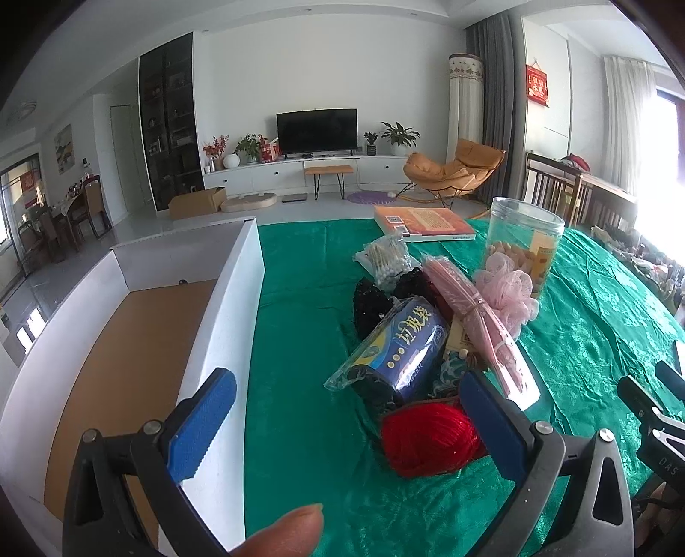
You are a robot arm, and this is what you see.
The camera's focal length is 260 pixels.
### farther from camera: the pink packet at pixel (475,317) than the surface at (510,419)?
Yes

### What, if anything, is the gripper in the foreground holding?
Nothing appears to be held

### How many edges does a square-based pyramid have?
Eight edges

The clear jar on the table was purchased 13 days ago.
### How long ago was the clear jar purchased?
13 days ago

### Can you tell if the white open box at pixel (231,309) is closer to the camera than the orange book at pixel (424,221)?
Yes

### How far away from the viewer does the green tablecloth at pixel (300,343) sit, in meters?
The camera is separated from the green tablecloth at pixel (300,343) by 0.305 m.

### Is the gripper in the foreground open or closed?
The gripper is open.

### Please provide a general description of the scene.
The photo shows a bright living room with a table in the foreground covered by a shiny green cloth. A white box stands on the left, and a pile of assorted household items, including red yarn and plastic-wrapped packages, lies near a clear jar and a book. In the background there are a television on a white cabinet, potted plants and a tan lounge chair.

